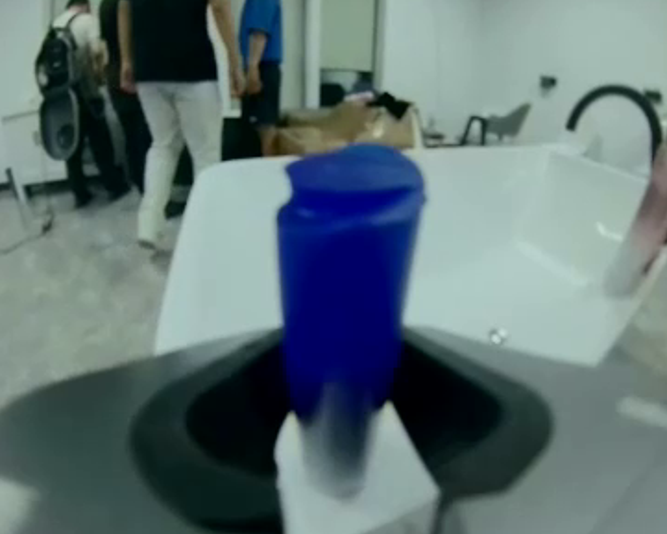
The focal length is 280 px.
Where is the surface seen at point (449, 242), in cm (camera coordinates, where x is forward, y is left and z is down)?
(94.2, -40.9, -7.3)

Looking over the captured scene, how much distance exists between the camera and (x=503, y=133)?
5.445 ft

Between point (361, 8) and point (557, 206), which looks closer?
point (557, 206)

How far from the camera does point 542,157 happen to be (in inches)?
38.94

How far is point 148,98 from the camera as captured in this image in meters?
0.90

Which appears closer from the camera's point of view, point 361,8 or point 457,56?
point 361,8

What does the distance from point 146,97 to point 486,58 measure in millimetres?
3921

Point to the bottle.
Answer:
[350,274]

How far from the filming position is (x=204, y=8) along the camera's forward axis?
27.54 inches

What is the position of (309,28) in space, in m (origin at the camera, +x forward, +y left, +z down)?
(2.059, 0.250, -2.295)

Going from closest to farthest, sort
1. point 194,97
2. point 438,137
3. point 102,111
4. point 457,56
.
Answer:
point 194,97, point 102,111, point 438,137, point 457,56

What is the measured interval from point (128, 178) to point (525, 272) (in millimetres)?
2920

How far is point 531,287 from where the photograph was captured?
36.70 inches

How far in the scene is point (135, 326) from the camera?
36.07 inches

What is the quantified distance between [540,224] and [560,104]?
2368 mm

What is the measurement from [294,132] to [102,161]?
139.9 centimetres

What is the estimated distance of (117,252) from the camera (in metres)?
1.25

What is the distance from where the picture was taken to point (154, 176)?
3.601ft

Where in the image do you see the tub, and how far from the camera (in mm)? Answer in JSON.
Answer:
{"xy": [518, 255], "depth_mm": 1068}
